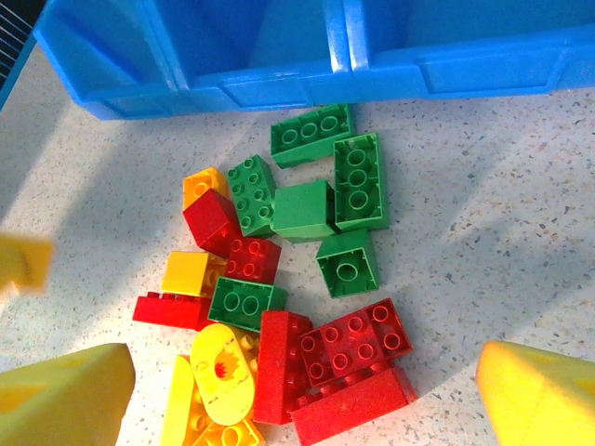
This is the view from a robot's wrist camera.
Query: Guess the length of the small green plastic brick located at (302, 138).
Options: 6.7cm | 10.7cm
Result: 6.7cm
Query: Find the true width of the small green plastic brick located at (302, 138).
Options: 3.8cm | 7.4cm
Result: 3.8cm
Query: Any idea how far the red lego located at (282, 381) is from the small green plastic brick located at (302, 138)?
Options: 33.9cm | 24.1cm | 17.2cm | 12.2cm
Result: 17.2cm
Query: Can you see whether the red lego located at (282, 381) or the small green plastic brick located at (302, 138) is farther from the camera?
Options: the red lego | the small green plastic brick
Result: the small green plastic brick
